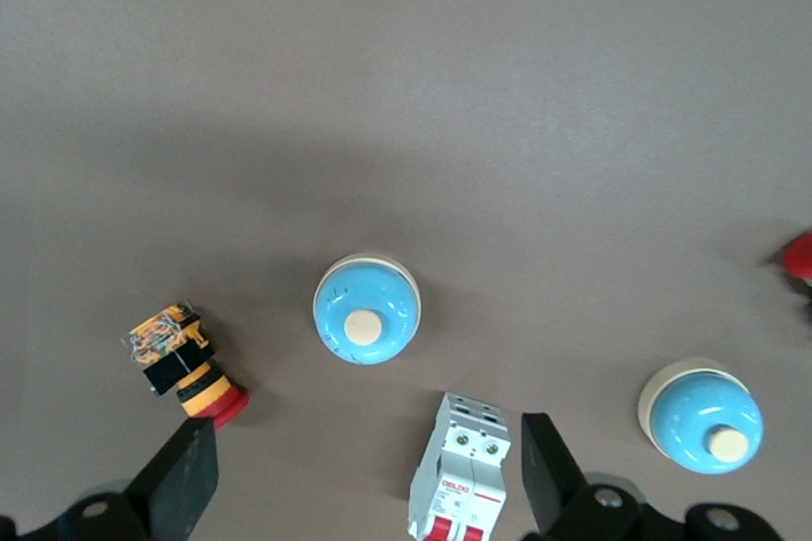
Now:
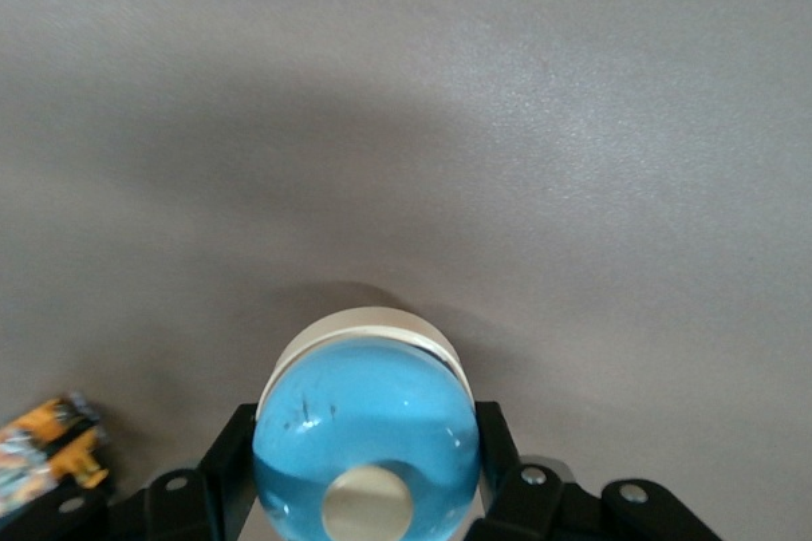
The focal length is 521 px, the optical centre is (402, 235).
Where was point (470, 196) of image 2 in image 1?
[400, 171]
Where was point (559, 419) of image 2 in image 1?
[463, 297]
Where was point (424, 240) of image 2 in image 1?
[376, 198]
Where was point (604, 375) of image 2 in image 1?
[485, 268]
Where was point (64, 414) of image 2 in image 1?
[183, 311]
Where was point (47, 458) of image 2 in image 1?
[181, 328]
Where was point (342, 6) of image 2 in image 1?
[323, 75]
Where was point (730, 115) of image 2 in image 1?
[535, 117]
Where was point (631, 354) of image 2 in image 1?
[499, 255]
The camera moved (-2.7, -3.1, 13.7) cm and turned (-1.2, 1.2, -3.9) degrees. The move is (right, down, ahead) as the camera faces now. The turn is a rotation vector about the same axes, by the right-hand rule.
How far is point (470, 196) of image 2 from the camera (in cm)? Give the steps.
In image 1: (400, 171)
Lens distortion: small
Corrected for the turn = (400, 171) rotated by (1.2, -1.2, 3.9) degrees = (394, 160)
Parallax in x = 394 − 470 = -76 px
Pixels from centre = 394 − 402 = -8 px
Depth = (focal length × move right − pixels from centre × move ahead) ÷ parallax = (521 × (-2.7) − (-8) × 13.7) ÷ (-76) = (-1406.7 − (-109.6)) ÷ (-76) = -1297.1 ÷ (-76) = 17.1 cm
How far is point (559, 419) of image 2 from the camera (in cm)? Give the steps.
In image 1: (463, 297)
Lens distortion: small
Corrected for the turn = (463, 297) rotated by (1.2, -1.2, 3.9) degrees = (448, 289)
Parallax in y = 289 − 419 = -130 px
Pixels from centre = 289 − 235 = 54 px
Depth = (focal length × move down − pixels from centre × move ahead) ÷ parallax = (521 × (-3.1) − 54 × 13.7) ÷ (-130) = (-1615.1 − 739.8) ÷ (-130) = -2354.9 ÷ (-130) = 18.1 cm
